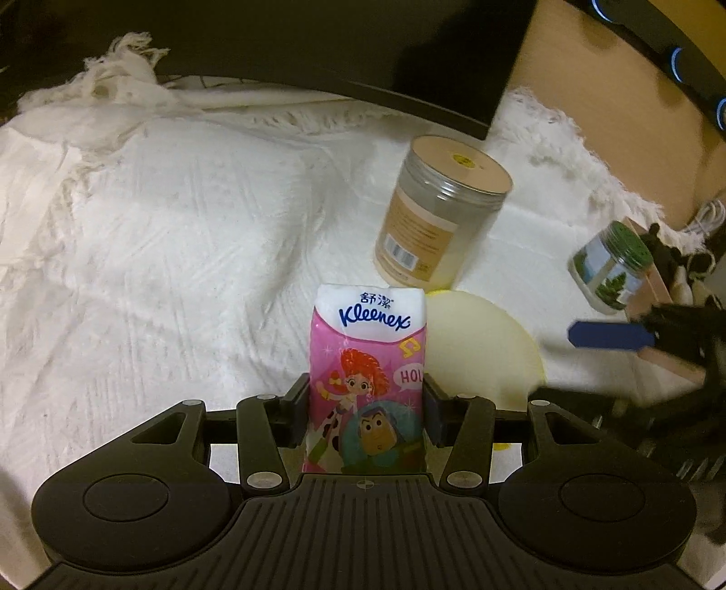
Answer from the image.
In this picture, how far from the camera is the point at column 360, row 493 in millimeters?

approx. 59 mm

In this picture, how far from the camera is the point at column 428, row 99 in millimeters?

approx. 279 mm

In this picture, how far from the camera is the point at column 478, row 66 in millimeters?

approx. 247 mm

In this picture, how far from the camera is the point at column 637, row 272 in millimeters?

approx. 262 mm

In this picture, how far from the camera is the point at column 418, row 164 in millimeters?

approx. 196 mm

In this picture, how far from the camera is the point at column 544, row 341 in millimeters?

approx. 261 mm

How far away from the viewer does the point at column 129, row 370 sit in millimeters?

approx. 161 mm

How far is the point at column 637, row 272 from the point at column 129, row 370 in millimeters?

approx. 431 mm

